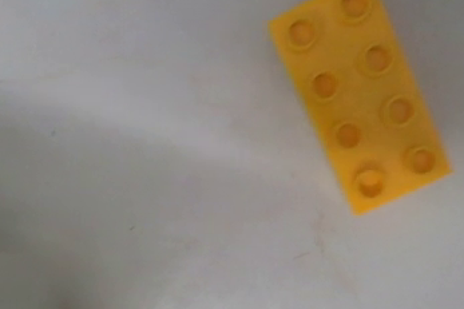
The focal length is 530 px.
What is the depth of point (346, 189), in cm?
15.9
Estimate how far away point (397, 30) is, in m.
0.165
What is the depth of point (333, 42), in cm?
15.0
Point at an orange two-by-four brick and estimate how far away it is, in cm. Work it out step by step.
Position in the image: (344, 59)
Opposite edges: (310, 117), (410, 70)
Size in pixels = √((410 − 310)² + (117 − 70)²) = 110 px
Physical size ≈ 3.1 cm
Distance = focal length × physical size / size in pixels = 530 × 3.1 / 110 = 14.9 cm
